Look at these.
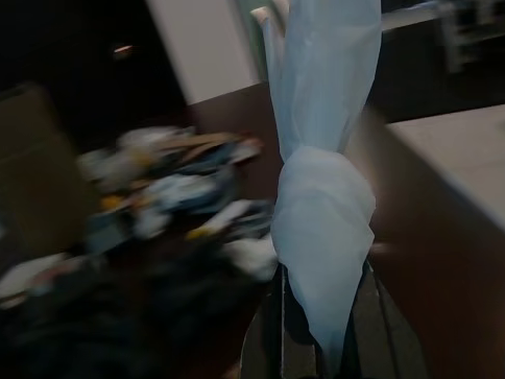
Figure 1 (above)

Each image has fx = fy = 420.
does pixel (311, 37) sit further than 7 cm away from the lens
Yes.
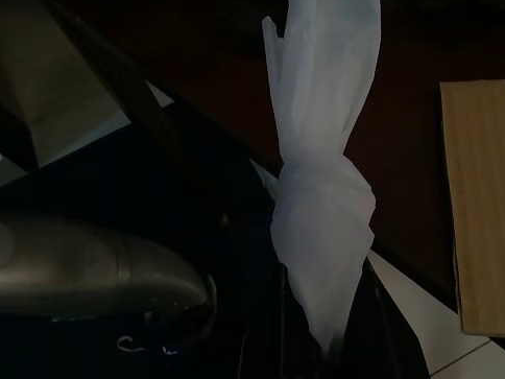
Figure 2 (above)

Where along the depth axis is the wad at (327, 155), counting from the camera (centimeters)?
About 9 cm.
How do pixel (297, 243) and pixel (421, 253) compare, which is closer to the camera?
Pixel (297, 243).
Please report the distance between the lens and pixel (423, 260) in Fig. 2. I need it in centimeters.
About 20 cm.
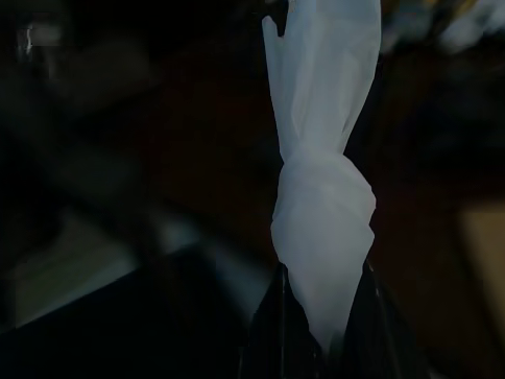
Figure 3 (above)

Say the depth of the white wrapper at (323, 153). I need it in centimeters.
About 9 cm.
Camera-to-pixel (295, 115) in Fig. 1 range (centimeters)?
About 11 cm.
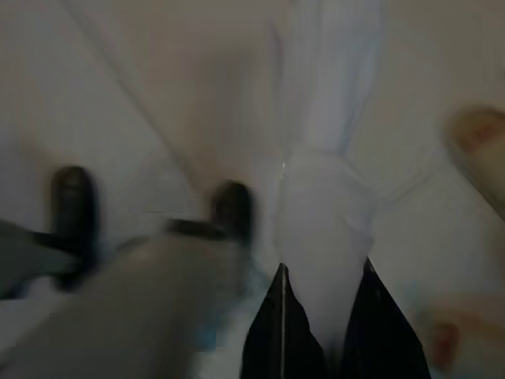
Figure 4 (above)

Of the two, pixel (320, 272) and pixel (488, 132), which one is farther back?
Pixel (488, 132).
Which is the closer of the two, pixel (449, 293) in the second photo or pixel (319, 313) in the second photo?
Pixel (319, 313) in the second photo.
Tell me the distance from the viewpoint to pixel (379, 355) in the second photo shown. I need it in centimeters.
About 7 cm.
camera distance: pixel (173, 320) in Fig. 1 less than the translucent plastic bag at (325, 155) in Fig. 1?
No.
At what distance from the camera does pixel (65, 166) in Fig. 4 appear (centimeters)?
About 71 cm.
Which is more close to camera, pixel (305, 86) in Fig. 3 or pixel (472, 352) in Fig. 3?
Pixel (305, 86) in Fig. 3.
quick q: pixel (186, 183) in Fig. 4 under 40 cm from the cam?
No.
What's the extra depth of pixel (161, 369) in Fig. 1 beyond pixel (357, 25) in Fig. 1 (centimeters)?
About 22 cm.
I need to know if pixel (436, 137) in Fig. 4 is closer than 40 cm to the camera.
No.
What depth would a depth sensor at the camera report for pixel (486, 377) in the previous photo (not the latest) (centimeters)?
About 21 cm.
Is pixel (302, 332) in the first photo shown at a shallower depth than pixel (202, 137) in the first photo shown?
Yes.
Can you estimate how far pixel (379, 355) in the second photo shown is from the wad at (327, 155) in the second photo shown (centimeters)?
About 4 cm.
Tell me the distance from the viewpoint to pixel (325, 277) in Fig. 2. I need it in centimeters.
About 7 cm.
